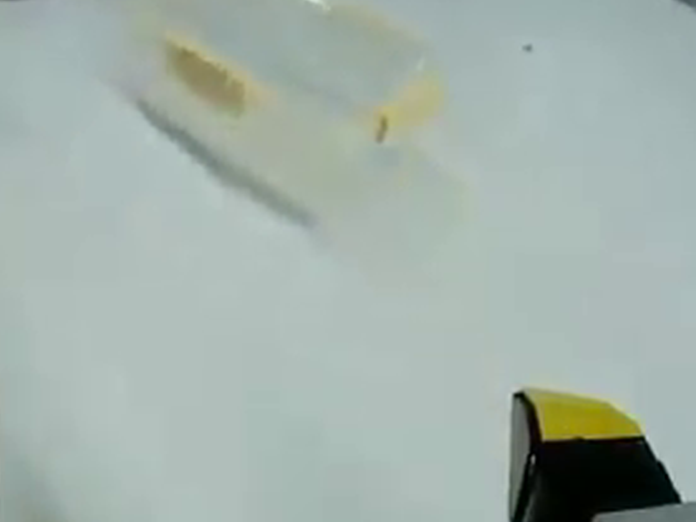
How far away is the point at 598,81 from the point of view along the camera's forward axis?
466 millimetres

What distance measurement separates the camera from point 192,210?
10.85 inches

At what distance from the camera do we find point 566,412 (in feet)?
0.339

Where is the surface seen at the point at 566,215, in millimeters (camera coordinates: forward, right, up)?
(325, 141, 23)

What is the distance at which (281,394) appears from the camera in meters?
0.220

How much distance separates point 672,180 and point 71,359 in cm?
43.0

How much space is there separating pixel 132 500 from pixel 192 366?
0.213 ft

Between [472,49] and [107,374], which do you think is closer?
[107,374]

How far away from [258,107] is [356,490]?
7.14 inches

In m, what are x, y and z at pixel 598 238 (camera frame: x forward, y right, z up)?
(0.317, 0.161, 0.007)

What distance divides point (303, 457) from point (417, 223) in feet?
0.485

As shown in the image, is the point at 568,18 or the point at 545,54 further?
the point at 568,18

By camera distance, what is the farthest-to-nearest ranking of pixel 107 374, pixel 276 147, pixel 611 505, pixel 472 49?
pixel 472 49, pixel 276 147, pixel 107 374, pixel 611 505

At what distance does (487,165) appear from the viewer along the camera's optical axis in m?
0.344

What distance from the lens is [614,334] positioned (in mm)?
269

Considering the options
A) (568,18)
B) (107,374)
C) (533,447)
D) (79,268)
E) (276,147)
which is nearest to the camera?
(533,447)

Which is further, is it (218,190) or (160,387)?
(218,190)

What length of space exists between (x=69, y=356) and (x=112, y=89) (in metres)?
0.210

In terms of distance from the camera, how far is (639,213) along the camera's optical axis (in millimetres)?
342

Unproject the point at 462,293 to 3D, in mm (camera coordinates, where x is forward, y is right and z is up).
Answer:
(272, 59, -18)

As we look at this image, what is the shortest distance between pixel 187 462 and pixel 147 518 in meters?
0.028

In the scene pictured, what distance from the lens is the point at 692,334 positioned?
0.277 meters

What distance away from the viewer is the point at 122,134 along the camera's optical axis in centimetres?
30.2
